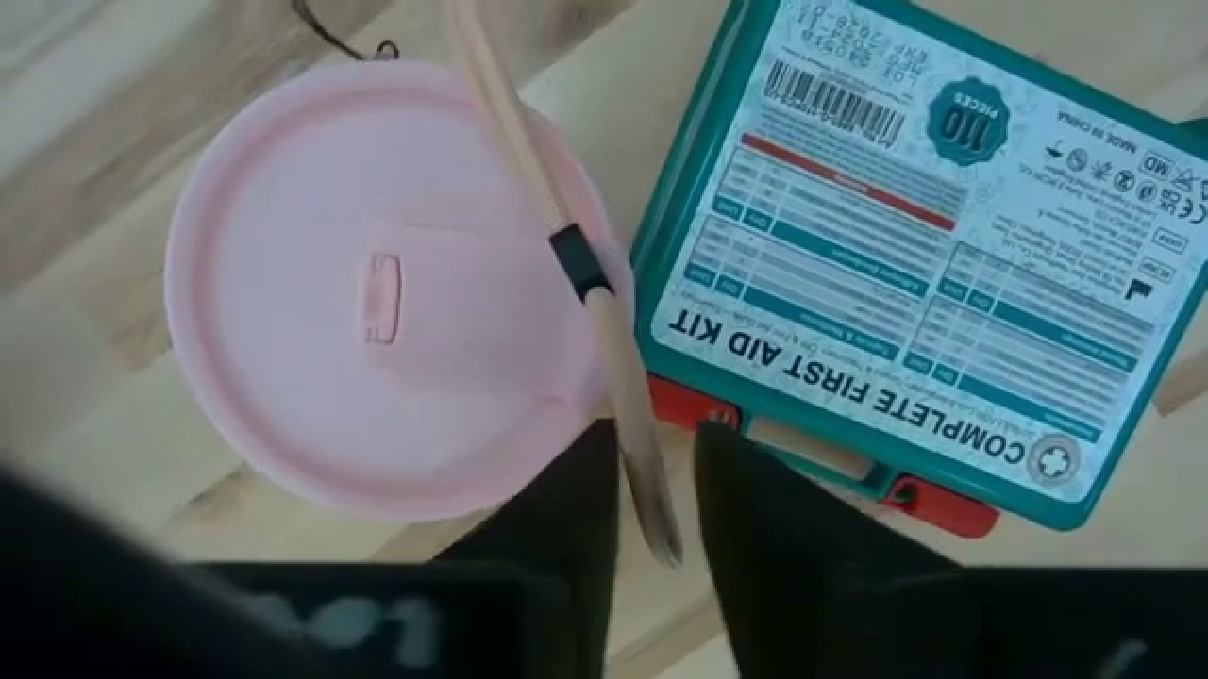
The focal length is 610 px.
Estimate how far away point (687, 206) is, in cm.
15.7
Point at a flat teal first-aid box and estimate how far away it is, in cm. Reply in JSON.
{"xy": [923, 246], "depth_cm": 15.8}
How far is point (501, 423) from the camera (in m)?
0.126
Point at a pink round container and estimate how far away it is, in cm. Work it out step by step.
Position in the image: (378, 300)
Opposite edges: (264, 98), (470, 510)
Apparent size = sqrt((470 - 264)^2 + (510 - 98)^2) = 461 px
Physical size: about 8.9 cm
Depth = focal length * physical size / apparent size = 610 * 8.9 / 461 = 11.8 cm
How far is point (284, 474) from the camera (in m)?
0.123
